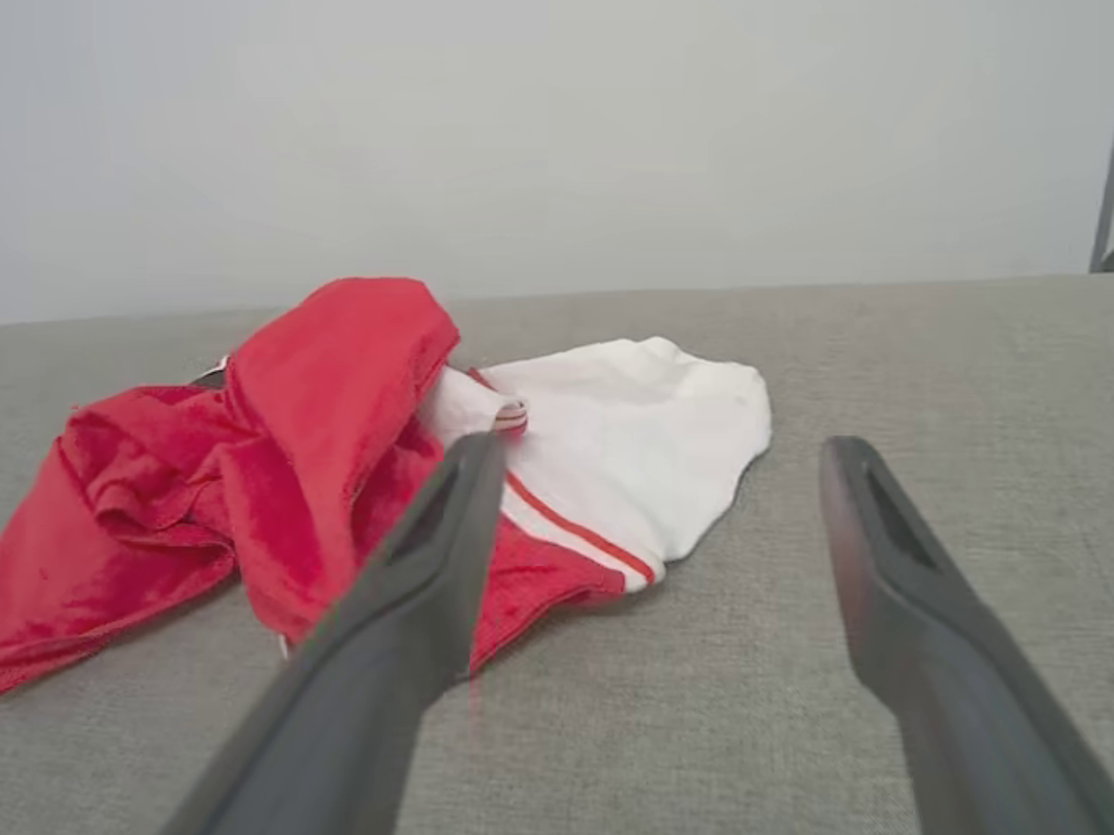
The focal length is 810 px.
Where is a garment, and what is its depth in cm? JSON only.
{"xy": [256, 475], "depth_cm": 26.3}
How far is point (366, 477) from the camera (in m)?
0.24
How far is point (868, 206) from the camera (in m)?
0.63
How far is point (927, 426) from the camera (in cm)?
32.2
